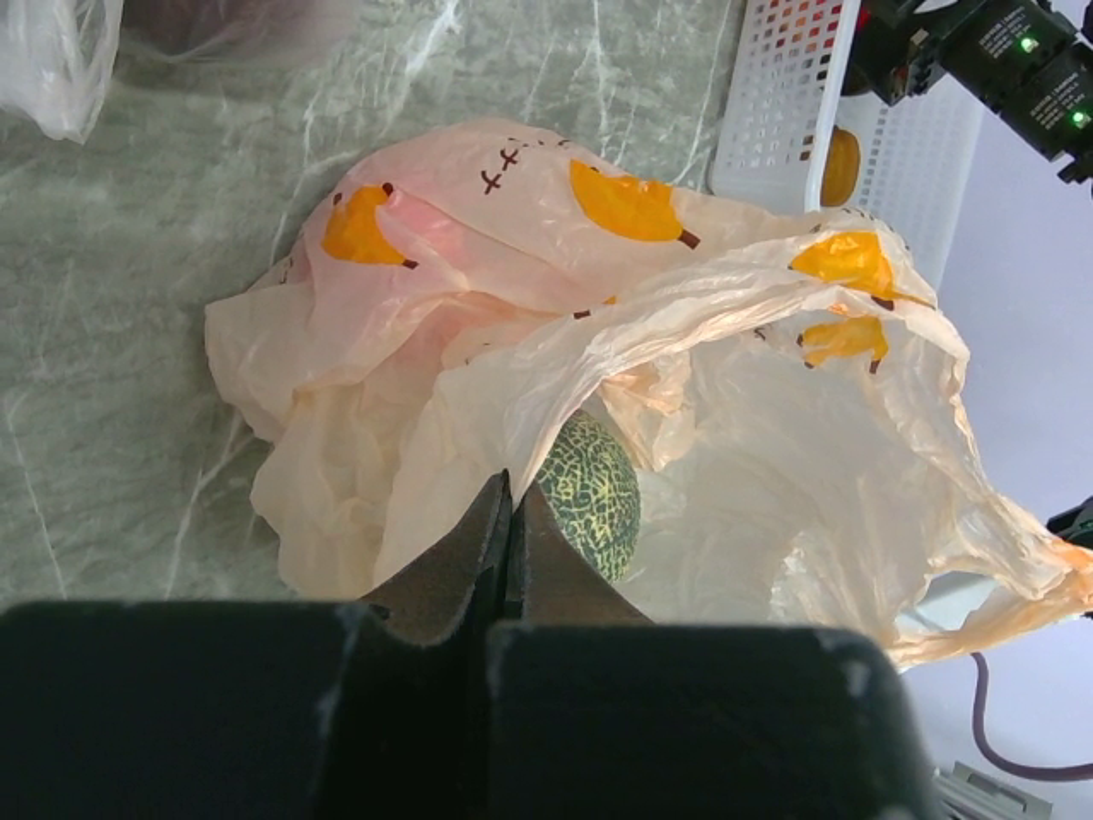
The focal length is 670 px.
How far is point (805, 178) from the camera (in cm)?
42.9
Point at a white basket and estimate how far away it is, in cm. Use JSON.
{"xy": [783, 110], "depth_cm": 45.7}
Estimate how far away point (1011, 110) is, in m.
0.440
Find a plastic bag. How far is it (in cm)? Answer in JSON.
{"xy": [487, 282], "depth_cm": 22.8}
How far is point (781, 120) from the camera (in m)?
0.457
